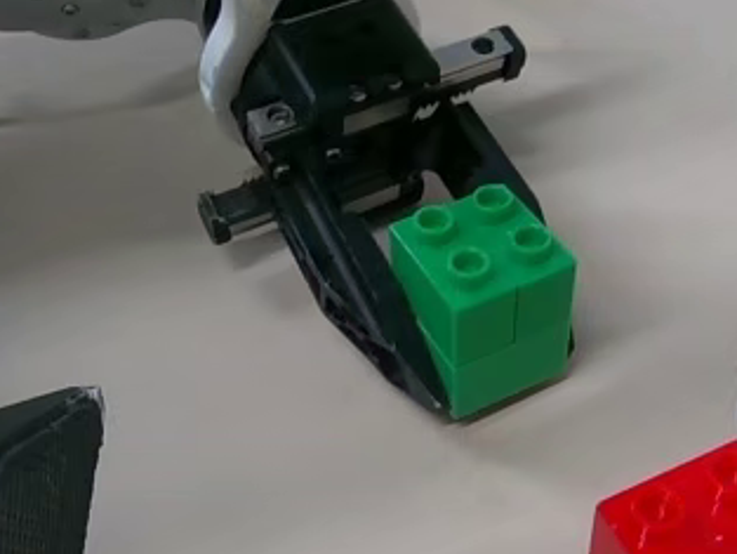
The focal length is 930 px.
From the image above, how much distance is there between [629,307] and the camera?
0.771ft

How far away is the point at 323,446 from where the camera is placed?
22.1 cm

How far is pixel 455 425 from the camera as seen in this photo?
0.22 meters

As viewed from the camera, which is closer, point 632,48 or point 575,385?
point 575,385

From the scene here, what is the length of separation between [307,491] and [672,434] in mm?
83

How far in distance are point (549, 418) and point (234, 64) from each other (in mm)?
115

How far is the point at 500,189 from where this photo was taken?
0.21m

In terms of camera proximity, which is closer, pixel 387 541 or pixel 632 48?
pixel 387 541

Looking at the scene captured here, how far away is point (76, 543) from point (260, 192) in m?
0.17

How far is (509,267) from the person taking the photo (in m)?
0.20

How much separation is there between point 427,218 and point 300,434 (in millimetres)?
60

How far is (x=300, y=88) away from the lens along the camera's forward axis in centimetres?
22.3

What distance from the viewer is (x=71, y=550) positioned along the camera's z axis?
88mm

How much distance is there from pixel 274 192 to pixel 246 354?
4.3cm

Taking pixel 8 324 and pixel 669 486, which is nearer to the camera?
pixel 669 486

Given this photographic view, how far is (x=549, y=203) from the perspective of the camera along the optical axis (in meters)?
0.26

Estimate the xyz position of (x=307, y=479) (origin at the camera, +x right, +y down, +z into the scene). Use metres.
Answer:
(-0.014, 0.047, 0.215)

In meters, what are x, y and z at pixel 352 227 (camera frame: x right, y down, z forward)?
(-0.004, -0.012, 0.232)

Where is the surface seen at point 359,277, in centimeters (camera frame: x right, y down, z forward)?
(-0.3, 0.0, 22.5)

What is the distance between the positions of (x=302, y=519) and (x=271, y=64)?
0.357ft

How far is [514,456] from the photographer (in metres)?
0.21
